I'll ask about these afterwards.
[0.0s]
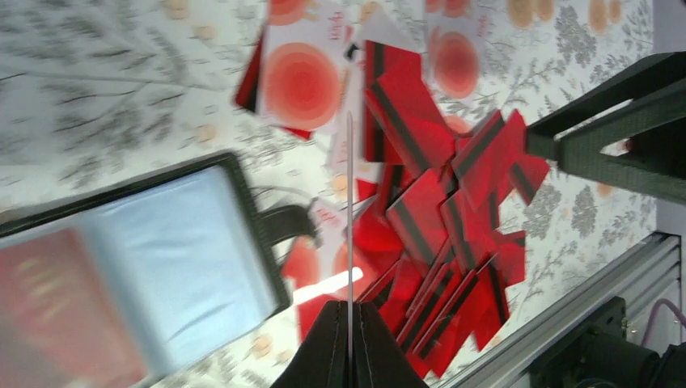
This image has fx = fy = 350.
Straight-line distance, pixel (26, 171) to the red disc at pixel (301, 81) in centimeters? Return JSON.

{"estimate_cm": 14.7}

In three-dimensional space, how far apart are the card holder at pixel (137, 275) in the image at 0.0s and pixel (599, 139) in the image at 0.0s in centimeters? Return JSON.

{"estimate_cm": 21.7}

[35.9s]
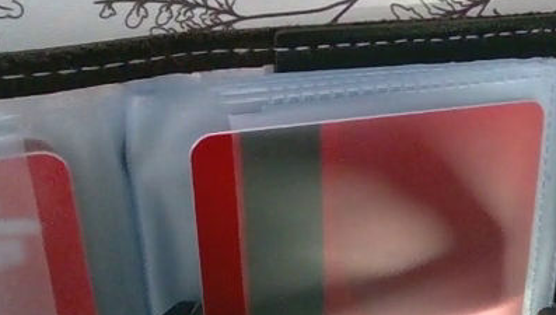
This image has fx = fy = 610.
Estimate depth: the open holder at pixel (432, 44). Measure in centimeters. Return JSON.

{"estimate_cm": 9.0}

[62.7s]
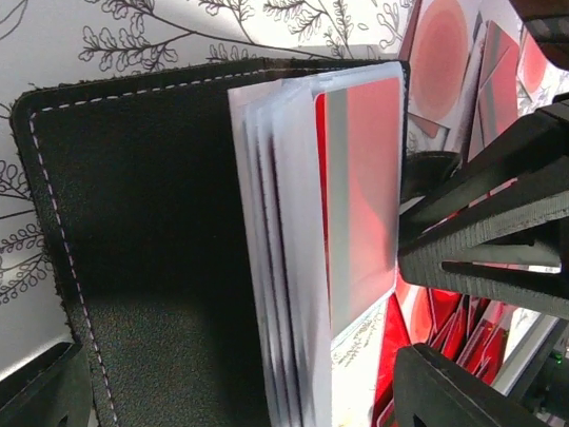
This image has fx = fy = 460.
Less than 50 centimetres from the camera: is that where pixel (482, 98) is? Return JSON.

{"estimate": true}

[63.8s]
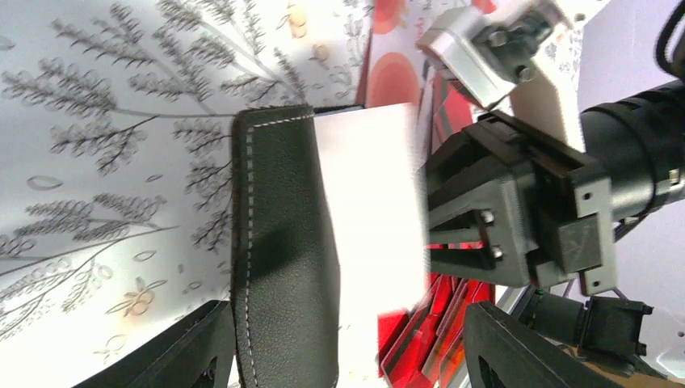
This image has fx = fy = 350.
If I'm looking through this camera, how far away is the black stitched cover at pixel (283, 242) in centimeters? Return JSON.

{"estimate_cm": 10.2}

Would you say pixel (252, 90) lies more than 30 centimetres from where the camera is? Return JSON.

{"estimate": false}

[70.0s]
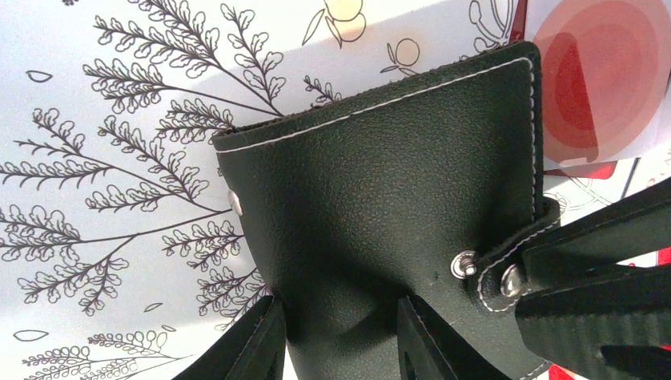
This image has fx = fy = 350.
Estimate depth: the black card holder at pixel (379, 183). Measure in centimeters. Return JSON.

{"estimate_cm": 8.0}

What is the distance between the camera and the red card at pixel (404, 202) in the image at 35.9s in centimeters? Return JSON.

{"estimate_cm": 9.2}

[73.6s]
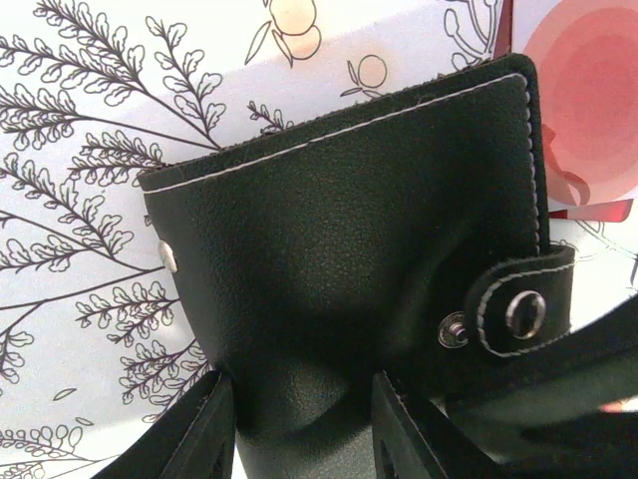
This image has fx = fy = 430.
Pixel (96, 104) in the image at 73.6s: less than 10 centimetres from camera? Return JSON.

{"estimate": true}

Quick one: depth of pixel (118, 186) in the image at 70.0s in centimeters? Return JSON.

{"estimate_cm": 8.2}

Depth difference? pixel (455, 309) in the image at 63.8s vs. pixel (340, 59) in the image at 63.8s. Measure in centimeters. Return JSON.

{"estimate_cm": 13.5}

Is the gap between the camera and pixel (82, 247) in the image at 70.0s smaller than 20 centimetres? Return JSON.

{"estimate": true}

